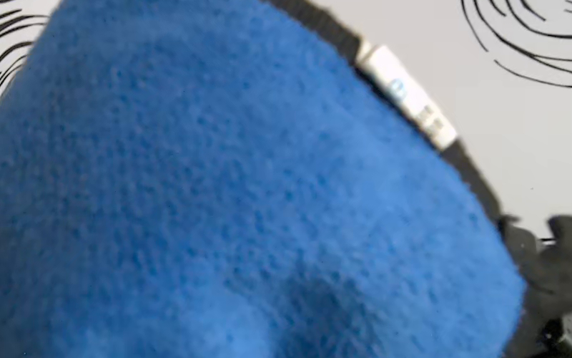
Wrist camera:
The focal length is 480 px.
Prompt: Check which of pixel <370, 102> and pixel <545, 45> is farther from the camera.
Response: pixel <545, 45>

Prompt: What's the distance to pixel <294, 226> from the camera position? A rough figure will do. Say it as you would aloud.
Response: six centimetres

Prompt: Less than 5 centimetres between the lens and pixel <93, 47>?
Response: no

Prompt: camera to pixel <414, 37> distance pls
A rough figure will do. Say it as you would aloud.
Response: seventy-five centimetres

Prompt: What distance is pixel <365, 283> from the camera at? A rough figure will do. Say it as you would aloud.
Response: six centimetres

